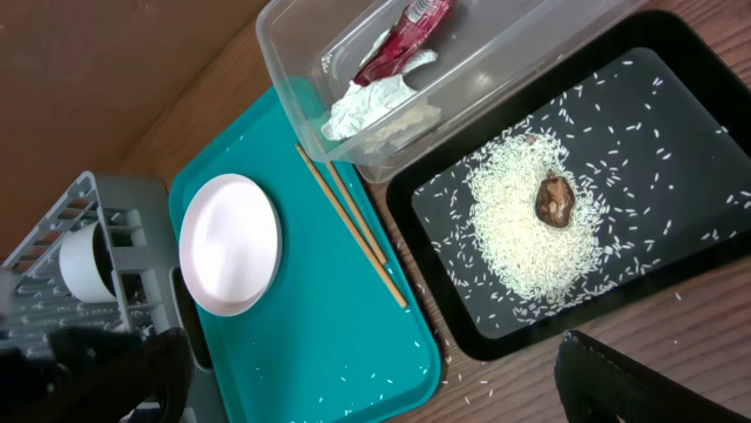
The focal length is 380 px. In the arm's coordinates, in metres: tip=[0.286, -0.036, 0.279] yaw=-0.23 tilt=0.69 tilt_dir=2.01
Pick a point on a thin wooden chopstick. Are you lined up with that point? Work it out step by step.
Thin wooden chopstick: at (394, 294)
Going straight down, the gripper lands at: (514, 274)
Offset right in the image ≈ -0.118 m
Offset up in the image ≈ -0.025 m
Image right, in the arm's axes = (cos(yaw), sin(yaw)) = (cos(-0.23), sin(-0.23)) = (0.974, -0.228)
Image up, in the arm's axes = (-sin(yaw), cos(yaw)) = (0.228, 0.974)
Move = offset right × image right + offset up × image up = -0.118 × (0.974, -0.228) + (-0.025) × (0.228, 0.974) = (-0.121, 0.003) m
New position = tip + move = (0.286, -0.036) + (-0.121, 0.003) = (0.165, -0.033) m
Distance to move = √((-0.121)² + 0.003²) = 0.121 m
Lined up (within 0.02 m)? 0.121 ≥ 0.02, so no
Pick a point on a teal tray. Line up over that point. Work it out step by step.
Teal tray: at (326, 357)
Going straight down, the gripper lands at: (514, 274)
Offset right in the image ≈ -0.205 m
Offset up in the image ≈ -0.102 m
Image right, in the arm's axes = (cos(yaw), sin(yaw)) = (cos(-0.23), sin(-0.23)) = (0.974, -0.228)
Image up, in the arm's axes = (-sin(yaw), cos(yaw)) = (0.228, 0.974)
Move = offset right × image right + offset up × image up = -0.205 × (0.974, -0.228) + (-0.102) × (0.228, 0.974) = (-0.223, -0.053) m
New position = tip + move = (0.286, -0.036) + (-0.223, -0.053) = (0.063, -0.089) m
Distance to move = √((-0.223)² + (-0.053)²) = 0.229 m
Lined up before moving (within 0.02 m)? 0.229 ≥ 0.02, so no
